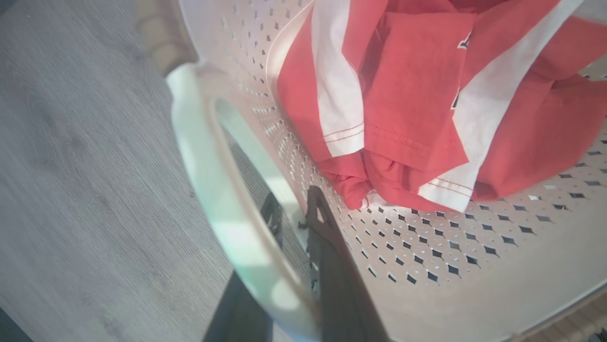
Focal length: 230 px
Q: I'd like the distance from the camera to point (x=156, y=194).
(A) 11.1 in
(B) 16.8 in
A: B
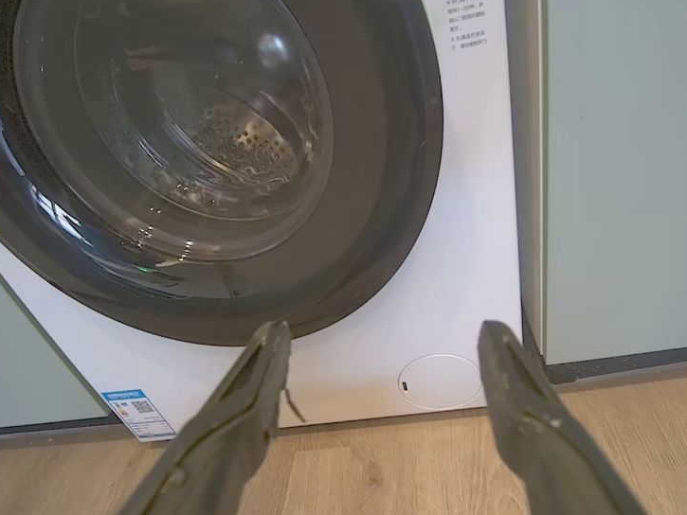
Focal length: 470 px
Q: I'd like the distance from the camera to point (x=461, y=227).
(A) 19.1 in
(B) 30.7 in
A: A
